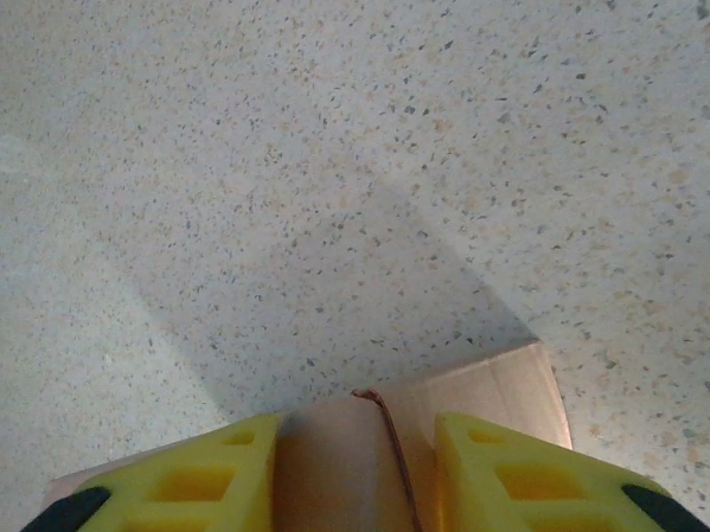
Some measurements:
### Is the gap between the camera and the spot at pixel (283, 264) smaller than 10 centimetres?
nope

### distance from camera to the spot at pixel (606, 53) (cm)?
15.1 centimetres

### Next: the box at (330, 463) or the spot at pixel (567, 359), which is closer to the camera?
the box at (330, 463)

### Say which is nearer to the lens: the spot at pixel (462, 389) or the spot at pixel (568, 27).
the spot at pixel (462, 389)

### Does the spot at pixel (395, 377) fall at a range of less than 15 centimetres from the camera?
nope

